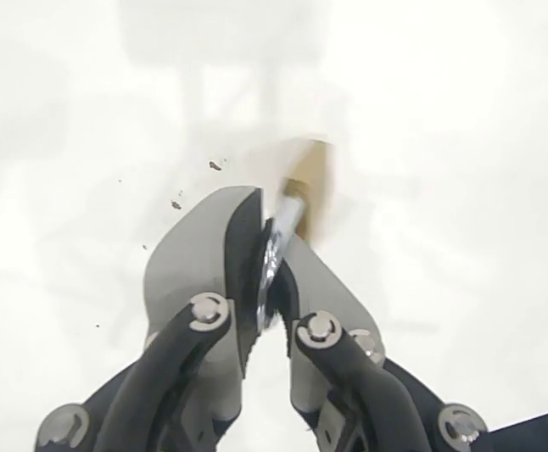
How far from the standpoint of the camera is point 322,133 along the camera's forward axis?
155 mm

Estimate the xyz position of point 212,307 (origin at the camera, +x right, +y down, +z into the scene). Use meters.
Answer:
(-0.012, 0.016, 0.081)

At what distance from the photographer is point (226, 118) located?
149mm

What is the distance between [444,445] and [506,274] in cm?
16.0

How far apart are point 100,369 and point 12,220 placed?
0.321ft

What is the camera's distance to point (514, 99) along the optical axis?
6.02 inches

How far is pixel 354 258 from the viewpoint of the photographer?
189mm

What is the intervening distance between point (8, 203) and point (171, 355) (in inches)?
5.03

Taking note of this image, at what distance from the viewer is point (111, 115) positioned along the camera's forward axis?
0.145 metres

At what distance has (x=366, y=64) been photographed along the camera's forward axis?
0.142 metres

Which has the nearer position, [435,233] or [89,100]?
[89,100]

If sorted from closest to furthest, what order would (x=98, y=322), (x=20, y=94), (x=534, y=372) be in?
(x=20, y=94)
(x=98, y=322)
(x=534, y=372)

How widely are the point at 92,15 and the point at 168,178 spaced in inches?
2.40

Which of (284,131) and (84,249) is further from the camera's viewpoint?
(84,249)

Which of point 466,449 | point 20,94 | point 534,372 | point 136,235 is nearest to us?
point 466,449

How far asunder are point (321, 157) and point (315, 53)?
38 millimetres

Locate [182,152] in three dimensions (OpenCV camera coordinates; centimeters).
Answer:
(-3.5, -2.8, 15.5)

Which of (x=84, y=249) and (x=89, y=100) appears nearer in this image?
(x=89, y=100)

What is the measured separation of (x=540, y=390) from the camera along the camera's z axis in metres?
0.263

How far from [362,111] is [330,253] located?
6.6 centimetres

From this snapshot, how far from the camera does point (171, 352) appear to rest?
74mm

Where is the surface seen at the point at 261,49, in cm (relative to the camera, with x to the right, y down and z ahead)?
(-0.4, -6.0, 13.7)

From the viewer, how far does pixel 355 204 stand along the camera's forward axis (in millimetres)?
173
